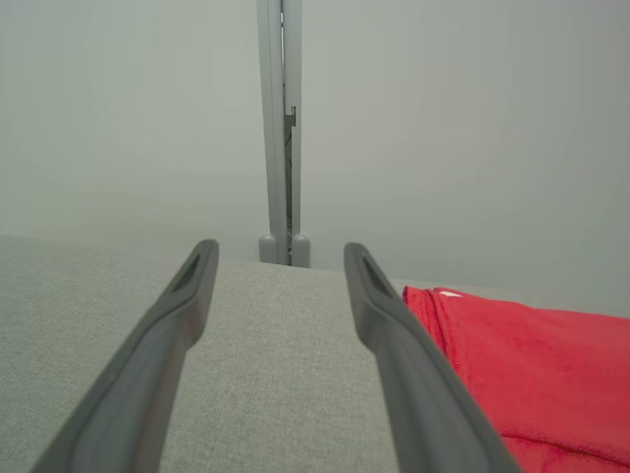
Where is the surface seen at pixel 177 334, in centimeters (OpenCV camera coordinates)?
(-3.2, 2.3, 7.1)

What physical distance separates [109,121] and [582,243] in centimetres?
91.8

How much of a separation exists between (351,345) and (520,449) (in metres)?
0.127

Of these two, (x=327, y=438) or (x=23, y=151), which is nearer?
(x=327, y=438)

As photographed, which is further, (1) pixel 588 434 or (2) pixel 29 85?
(2) pixel 29 85

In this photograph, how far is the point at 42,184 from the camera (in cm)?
72.8

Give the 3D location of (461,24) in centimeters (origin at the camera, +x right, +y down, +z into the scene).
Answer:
(20.6, -30.0, 46.1)

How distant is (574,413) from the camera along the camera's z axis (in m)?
0.213

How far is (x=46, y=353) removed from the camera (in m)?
0.247

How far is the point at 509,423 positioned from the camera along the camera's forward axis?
0.204 meters

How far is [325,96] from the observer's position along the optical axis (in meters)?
0.537

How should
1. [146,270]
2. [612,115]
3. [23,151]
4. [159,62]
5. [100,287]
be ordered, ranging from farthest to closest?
[23,151], [159,62], [612,115], [146,270], [100,287]

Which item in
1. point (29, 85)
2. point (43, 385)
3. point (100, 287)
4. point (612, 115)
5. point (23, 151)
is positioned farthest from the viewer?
point (23, 151)

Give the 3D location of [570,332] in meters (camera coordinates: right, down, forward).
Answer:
(0.209, 0.078, 0.276)

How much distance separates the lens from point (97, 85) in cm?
57.5

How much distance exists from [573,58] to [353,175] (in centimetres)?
34.9

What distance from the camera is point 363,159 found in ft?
1.905

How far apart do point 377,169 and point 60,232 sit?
0.839 m

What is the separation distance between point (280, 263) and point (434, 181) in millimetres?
350

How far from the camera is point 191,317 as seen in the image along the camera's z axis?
77 mm

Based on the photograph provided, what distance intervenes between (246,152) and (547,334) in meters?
0.513

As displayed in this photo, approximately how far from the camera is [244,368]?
0.816 feet

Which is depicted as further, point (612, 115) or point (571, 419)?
point (612, 115)
